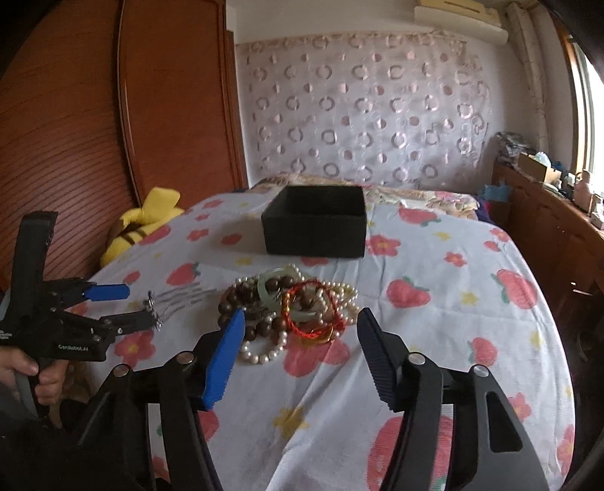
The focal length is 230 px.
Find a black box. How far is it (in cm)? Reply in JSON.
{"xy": [307, 220], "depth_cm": 26.9}
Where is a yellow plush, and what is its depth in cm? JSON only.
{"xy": [158, 210], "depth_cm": 66.6}
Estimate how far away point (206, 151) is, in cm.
110.3
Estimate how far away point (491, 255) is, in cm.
26.5
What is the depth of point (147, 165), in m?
0.767
